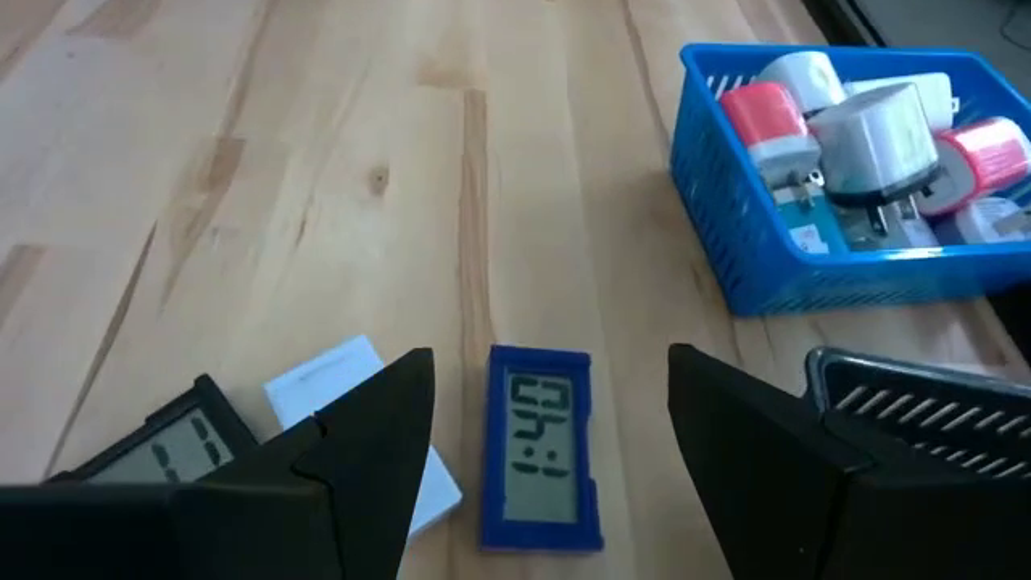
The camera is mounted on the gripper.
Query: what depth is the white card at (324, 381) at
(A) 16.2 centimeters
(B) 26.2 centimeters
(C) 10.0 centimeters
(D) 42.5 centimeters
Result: (A)
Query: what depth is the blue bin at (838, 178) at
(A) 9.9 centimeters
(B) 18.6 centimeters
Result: (B)
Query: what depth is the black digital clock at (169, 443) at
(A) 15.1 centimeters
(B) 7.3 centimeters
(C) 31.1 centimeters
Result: (A)
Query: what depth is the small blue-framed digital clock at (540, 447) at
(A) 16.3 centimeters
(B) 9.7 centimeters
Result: (A)
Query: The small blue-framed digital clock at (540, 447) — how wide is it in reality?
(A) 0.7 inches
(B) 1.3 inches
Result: (B)
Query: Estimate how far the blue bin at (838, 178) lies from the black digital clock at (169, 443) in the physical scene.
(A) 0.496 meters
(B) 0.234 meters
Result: (B)
